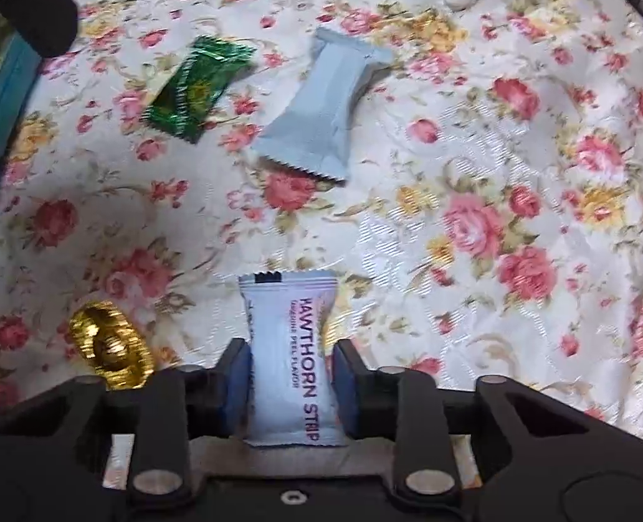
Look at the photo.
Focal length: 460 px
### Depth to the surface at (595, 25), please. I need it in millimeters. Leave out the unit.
242

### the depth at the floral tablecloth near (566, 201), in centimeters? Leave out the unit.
20.1

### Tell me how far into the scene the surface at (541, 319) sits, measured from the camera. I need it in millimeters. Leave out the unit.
181

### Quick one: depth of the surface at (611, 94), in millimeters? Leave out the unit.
223

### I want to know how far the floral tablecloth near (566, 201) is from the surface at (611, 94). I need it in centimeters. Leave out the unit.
9.0

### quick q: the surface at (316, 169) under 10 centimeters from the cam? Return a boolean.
False

